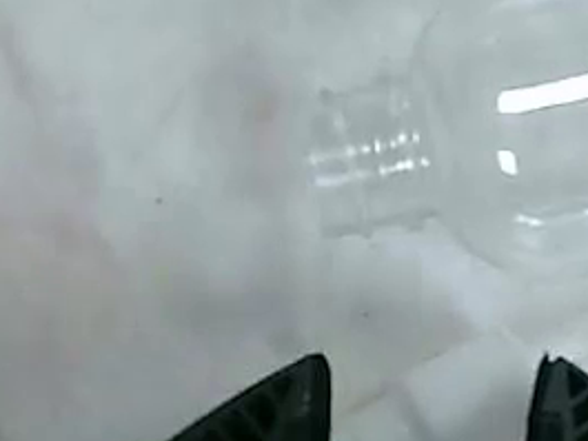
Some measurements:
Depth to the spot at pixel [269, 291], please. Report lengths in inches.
6.0in
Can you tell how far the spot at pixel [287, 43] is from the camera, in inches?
6.2in
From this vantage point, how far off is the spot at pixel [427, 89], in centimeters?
15.7cm
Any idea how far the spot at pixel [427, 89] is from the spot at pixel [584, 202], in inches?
1.2in
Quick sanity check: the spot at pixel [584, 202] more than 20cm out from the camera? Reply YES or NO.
NO
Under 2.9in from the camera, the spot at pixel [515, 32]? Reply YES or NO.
NO
